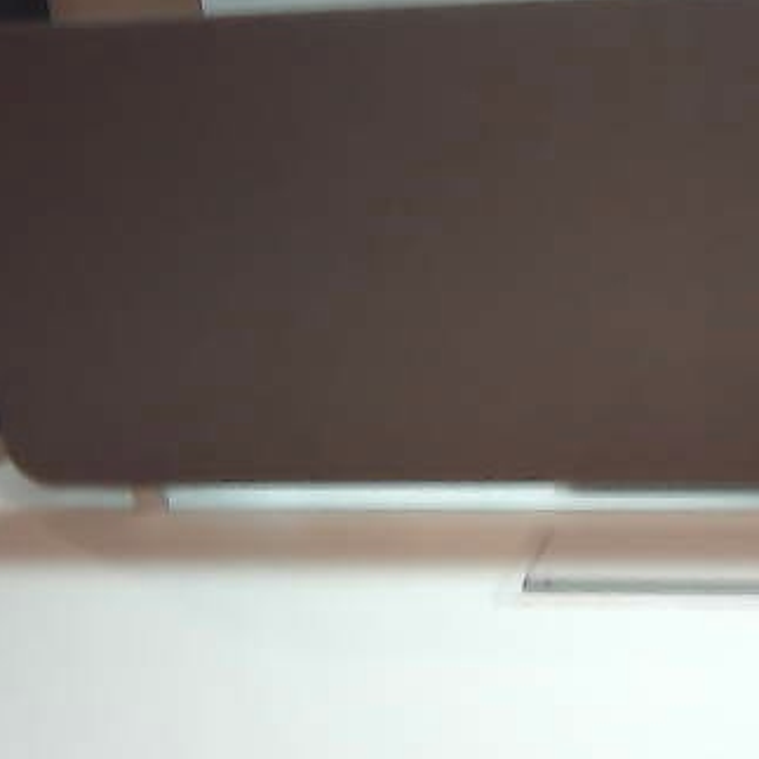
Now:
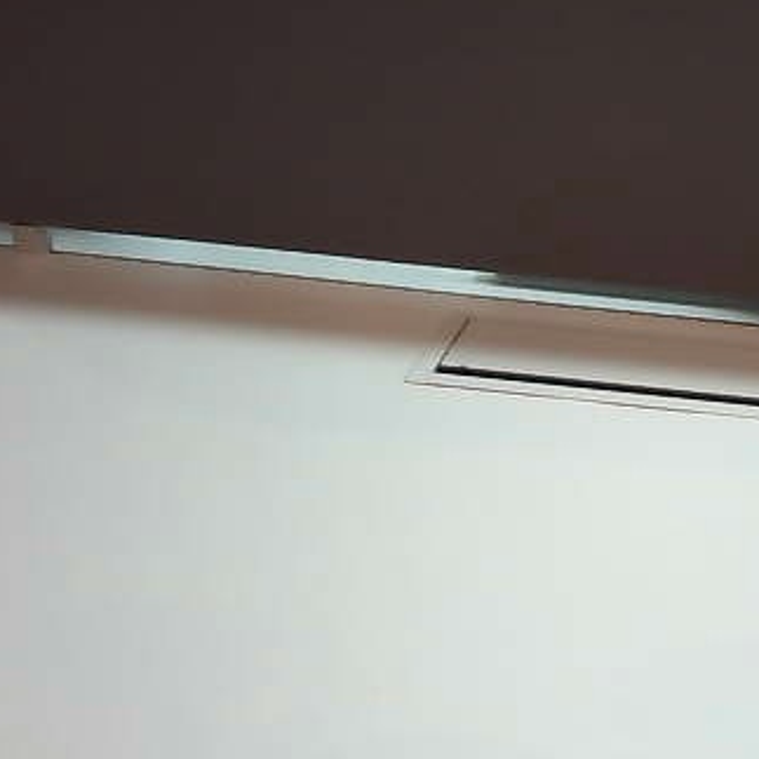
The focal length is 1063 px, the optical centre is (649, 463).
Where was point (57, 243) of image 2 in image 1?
[173, 502]
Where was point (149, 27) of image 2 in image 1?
[251, 306]
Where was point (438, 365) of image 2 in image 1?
[524, 583]
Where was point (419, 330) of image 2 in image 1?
[505, 549]
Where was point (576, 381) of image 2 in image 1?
[659, 587]
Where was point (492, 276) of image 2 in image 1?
[570, 489]
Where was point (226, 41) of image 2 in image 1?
[319, 310]
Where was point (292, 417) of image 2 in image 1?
[392, 649]
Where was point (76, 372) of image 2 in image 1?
[194, 625]
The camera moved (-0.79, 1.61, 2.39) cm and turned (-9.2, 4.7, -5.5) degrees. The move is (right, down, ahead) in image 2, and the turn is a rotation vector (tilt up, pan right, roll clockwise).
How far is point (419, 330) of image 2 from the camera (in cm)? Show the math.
In image 1: (505, 549)
Lens distortion: small
Without the rotation = (505, 549) rotated by (9.2, -4.7, 5.5) degrees = (415, 359)
Shift in y = 359 - 330 = 29 px
Pixels from centre = 359 - 463 = -104 px
Depth = (focal length * move down - pixels from centre * move ahead) / shift = (1063 * 1.61 - (-104) * 2.39) / 29 = (1711.43 - (-248.56)) / 29 = 1959.99 / 29 = 67.6 cm
